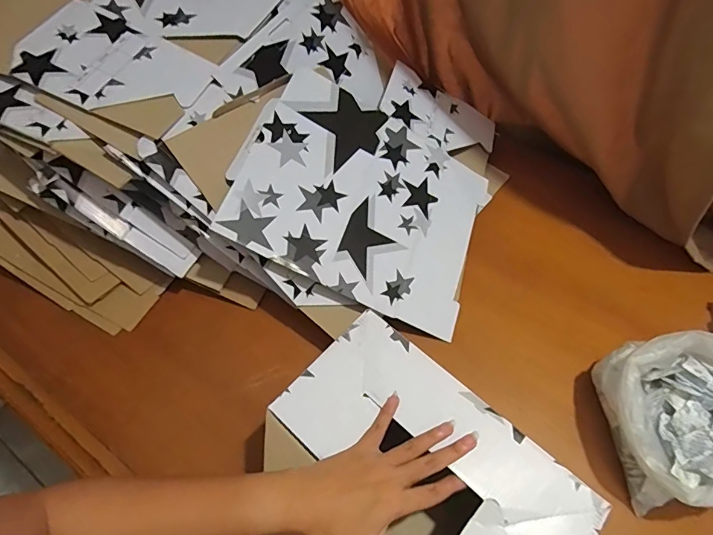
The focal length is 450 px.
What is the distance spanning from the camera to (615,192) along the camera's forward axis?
0.65 m

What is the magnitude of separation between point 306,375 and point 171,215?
27.6cm

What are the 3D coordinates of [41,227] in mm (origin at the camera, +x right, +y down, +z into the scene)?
(-421, -54, 600)

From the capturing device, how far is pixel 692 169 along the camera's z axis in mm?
527

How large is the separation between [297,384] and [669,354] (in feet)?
1.27

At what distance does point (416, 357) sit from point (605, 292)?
0.33 metres

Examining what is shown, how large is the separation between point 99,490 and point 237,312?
0.28m

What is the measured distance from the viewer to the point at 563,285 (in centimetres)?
63.4

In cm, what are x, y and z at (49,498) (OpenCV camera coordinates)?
(-21.8, 16.4, 31.9)

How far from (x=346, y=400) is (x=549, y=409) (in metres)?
0.26

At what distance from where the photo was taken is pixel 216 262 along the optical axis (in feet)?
1.97

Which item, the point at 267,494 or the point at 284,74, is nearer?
the point at 267,494

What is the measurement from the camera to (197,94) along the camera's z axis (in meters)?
0.54

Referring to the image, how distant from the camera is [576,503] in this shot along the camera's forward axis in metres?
0.39

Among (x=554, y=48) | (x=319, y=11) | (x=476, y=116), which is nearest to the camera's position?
(x=554, y=48)

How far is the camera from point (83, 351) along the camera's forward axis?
0.56 meters

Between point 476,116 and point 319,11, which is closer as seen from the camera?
point 319,11

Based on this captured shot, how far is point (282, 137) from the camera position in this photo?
1.864 ft

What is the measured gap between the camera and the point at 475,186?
67.0 centimetres

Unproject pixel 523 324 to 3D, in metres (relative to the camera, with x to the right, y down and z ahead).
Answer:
(0.226, 0.077, 0.608)

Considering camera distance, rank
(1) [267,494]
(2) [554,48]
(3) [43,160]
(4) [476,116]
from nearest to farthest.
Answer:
1. (1) [267,494]
2. (3) [43,160]
3. (2) [554,48]
4. (4) [476,116]

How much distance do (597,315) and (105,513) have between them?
1.933ft
